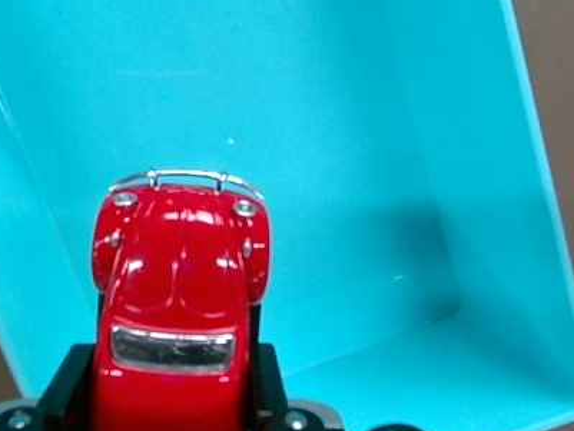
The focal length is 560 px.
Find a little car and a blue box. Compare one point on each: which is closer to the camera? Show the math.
Little car: pixel (181, 244), depth ≈ 14.0 cm
Blue box: pixel (269, 6), depth ≈ 31.4 cm
Compare the depths: 14.0 < 31.4
Closer: little car
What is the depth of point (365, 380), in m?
0.326
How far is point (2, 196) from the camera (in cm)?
27.0
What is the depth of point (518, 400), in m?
0.279
